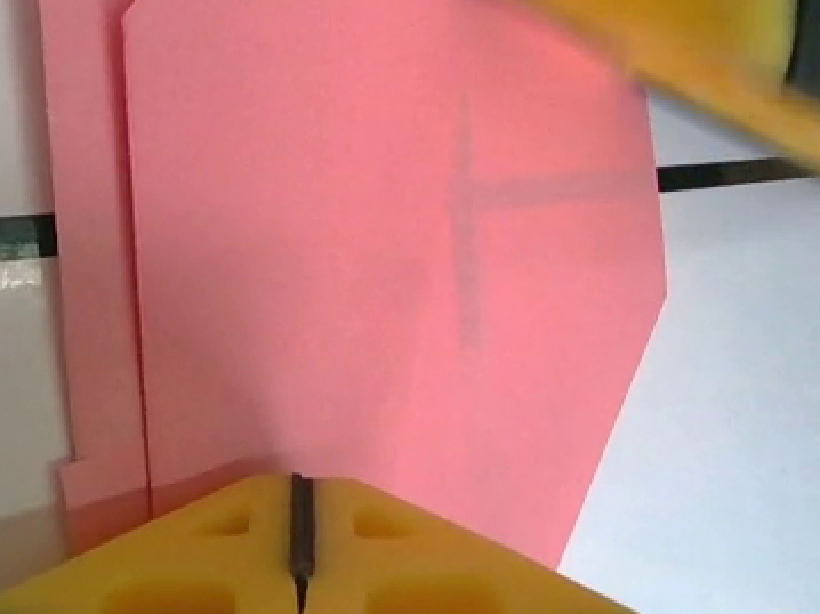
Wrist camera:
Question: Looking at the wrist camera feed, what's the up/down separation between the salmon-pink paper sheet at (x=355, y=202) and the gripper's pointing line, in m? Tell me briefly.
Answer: Target offset 0.026 meters up.

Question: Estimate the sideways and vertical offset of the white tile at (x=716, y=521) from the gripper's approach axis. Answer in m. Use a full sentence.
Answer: The gripper should go 0.067 meters to the right and 0.039 meters down.

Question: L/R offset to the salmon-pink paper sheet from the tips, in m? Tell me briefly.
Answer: It comes to 0.006 meters to the right.

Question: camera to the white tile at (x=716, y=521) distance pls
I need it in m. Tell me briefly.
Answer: Estimated at 0.144 meters.

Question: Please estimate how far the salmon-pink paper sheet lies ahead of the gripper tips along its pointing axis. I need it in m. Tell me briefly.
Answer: 0.024 meters more.

